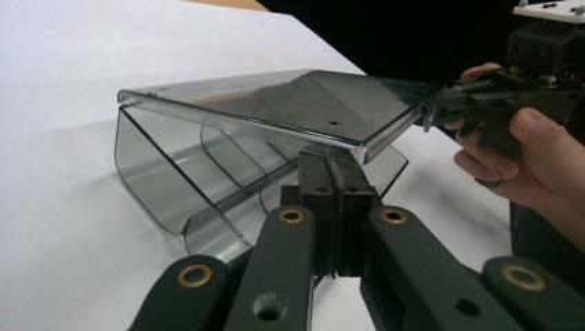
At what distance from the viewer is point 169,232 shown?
15.7 cm

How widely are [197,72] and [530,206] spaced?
1.138 feet

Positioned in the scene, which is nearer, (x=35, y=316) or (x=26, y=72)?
(x=35, y=316)

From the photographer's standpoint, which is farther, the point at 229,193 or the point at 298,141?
the point at 229,193

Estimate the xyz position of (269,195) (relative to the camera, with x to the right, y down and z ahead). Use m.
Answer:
(-0.015, 0.021, 0.210)

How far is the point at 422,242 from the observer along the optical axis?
6.3cm

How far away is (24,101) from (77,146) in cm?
4.3

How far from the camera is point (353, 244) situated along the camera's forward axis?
0.262ft

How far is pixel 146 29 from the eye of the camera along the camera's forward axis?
29.4 cm

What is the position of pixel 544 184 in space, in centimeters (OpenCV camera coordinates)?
(23.0, 1.8, 26.8)

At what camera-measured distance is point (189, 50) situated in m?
0.305

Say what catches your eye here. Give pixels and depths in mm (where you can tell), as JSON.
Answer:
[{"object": "lid", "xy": [290, 104]}, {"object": "tray", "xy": [157, 186], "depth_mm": 147}]

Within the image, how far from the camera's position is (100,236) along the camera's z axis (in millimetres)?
140

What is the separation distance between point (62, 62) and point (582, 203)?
1.411 feet

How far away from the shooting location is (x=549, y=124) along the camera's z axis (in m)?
0.222

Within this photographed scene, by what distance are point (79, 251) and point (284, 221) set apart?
11.3cm

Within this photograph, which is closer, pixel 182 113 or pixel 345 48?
pixel 182 113

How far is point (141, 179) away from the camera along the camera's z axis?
154 millimetres
